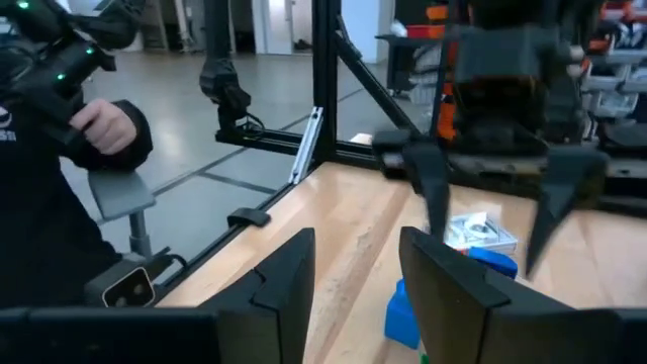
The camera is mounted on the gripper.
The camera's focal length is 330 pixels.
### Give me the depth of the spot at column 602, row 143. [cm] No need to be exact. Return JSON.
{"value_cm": 19}

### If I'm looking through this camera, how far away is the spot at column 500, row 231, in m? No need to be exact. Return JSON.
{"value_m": 0.41}

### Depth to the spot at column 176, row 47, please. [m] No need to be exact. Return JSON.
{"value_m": 5.32}

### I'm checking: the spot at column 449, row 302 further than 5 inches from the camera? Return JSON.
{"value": false}

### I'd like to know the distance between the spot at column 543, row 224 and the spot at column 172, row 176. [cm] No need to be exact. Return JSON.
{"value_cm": 258}

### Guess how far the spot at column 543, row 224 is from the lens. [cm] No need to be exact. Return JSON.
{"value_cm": 19}

